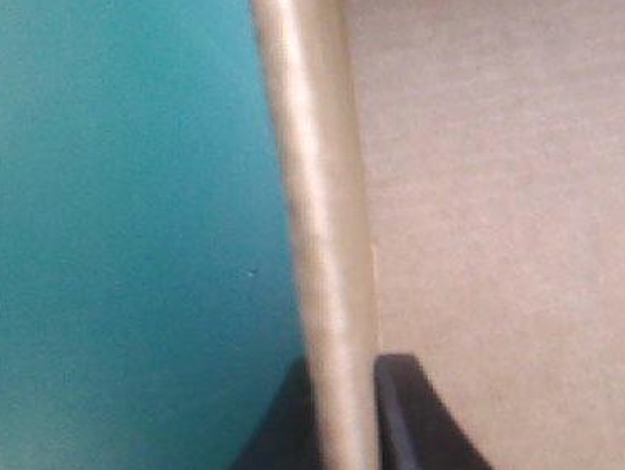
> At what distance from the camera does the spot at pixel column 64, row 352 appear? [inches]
9.6 in
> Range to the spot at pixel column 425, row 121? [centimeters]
16.4 cm
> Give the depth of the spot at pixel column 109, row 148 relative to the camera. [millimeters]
251 mm
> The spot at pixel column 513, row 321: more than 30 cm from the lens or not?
Nope
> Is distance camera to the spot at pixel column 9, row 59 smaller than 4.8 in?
Nope
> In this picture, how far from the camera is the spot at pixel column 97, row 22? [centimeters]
25.7 cm
